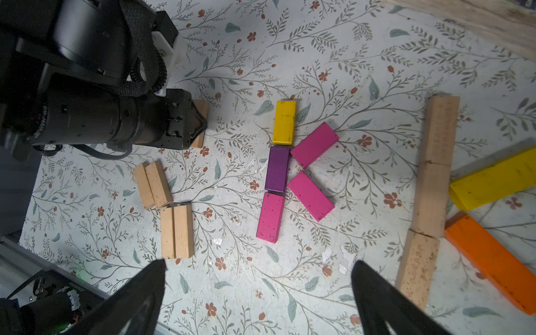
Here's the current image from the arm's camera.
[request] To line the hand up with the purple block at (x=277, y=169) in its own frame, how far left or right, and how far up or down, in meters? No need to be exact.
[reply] 0.02 m right and 0.04 m down.
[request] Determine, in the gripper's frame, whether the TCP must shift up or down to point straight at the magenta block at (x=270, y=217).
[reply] Down.
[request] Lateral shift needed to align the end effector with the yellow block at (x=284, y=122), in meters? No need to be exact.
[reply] 0.03 m right.
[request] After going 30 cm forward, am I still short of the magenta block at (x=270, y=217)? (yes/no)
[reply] No.
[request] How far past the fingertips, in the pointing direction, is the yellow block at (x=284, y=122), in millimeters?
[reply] Approximately 208 mm.
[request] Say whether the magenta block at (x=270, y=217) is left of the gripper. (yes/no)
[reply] No.
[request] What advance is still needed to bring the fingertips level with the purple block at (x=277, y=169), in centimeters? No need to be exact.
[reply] Approximately 17 cm.
